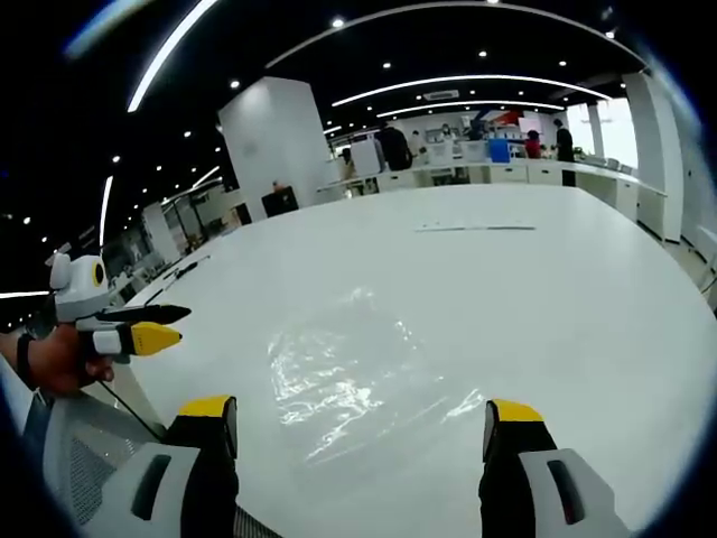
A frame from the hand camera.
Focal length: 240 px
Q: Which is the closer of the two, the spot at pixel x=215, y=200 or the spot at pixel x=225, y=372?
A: Should be the spot at pixel x=225, y=372.
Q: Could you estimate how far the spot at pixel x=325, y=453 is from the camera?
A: Somewhere near 0.16 metres.
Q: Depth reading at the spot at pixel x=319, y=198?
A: 2.75 metres, roughly.
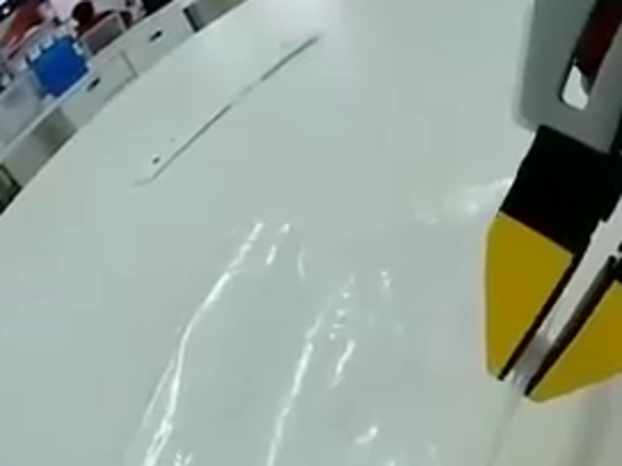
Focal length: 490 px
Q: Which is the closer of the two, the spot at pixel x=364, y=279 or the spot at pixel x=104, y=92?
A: Should be the spot at pixel x=364, y=279.
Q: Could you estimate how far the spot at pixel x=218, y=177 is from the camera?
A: Somewhere near 0.41 metres.
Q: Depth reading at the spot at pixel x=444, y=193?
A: 0.27 metres, roughly.
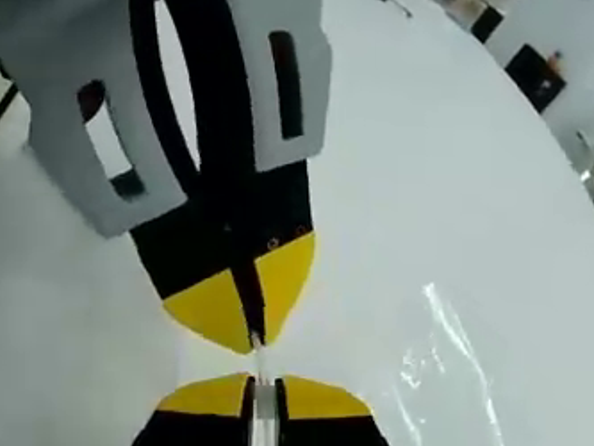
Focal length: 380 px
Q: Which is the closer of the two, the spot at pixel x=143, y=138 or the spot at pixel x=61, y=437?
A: Should be the spot at pixel x=143, y=138.
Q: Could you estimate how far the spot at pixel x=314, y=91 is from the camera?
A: Somewhere near 0.09 metres.
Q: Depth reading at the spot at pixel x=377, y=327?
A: 0.24 metres, roughly.
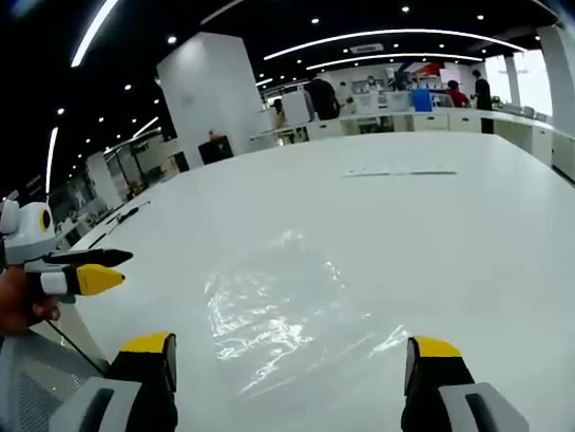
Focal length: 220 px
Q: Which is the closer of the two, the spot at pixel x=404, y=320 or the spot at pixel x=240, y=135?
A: Should be the spot at pixel x=404, y=320.
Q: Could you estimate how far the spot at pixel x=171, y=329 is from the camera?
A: Somewhere near 0.24 metres.
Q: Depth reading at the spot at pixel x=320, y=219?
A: 0.39 metres, roughly.
